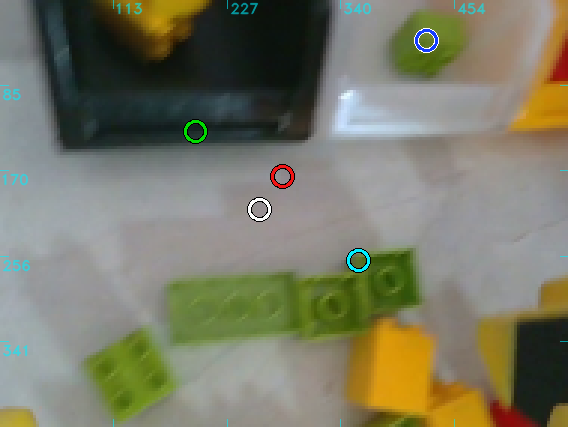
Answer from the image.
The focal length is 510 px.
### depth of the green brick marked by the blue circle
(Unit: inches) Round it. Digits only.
11

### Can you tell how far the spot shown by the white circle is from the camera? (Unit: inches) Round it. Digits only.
11

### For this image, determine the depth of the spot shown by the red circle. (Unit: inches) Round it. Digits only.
11

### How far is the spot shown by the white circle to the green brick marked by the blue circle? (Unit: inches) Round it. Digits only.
5

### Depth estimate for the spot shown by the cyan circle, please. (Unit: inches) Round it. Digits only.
10

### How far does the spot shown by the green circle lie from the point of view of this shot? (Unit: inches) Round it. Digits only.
9

